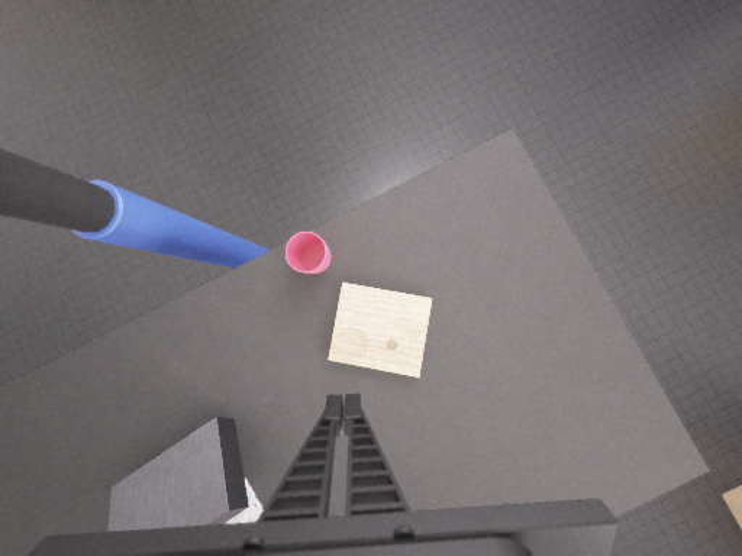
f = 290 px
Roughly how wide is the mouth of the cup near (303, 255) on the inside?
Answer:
About 5.1 cm
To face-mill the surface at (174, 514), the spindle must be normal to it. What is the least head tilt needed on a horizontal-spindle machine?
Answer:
About 58 deg
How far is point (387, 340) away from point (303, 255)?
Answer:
About 17.5 cm
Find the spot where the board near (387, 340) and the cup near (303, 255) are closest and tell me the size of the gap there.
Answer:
About 3.1 cm
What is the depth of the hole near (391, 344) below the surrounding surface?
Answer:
About 0.8 cm
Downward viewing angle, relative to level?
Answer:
About 85 deg
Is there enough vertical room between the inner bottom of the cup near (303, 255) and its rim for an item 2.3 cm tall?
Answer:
Yes
